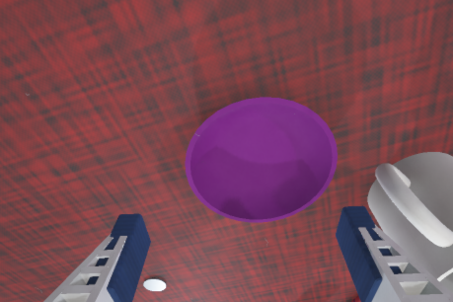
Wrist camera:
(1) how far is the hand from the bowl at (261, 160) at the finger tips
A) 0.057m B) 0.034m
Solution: A) 0.057m
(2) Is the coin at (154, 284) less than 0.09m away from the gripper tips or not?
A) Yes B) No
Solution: B) No
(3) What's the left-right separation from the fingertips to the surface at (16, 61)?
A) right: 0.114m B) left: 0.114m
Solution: B) left: 0.114m
